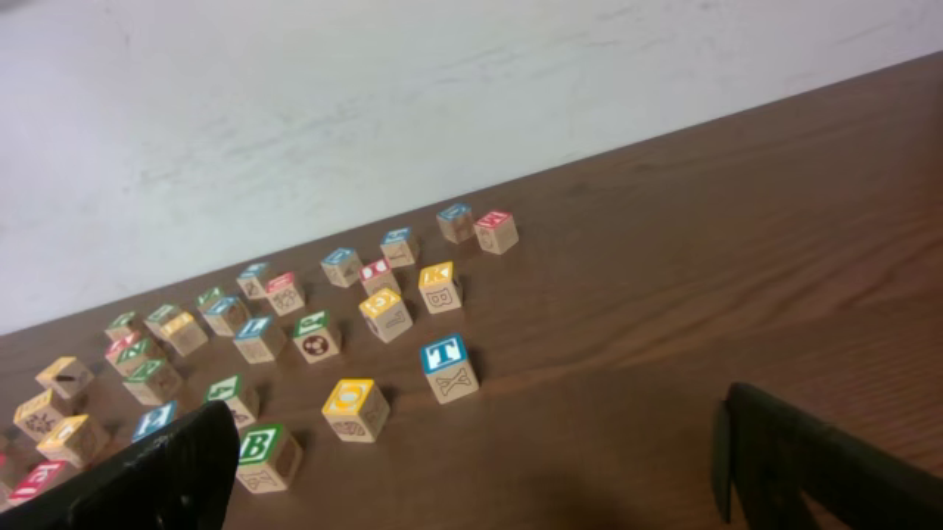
From the wrist camera's view, on which side of the gripper, left or right, could another object sit while sharing the pale block at (270, 449)'s side?
(A) left (B) right
(A)
For someone being photographed and looking back at this camera, is the pale block at (270, 449) on their left or right?
(A) right (B) left
(A)
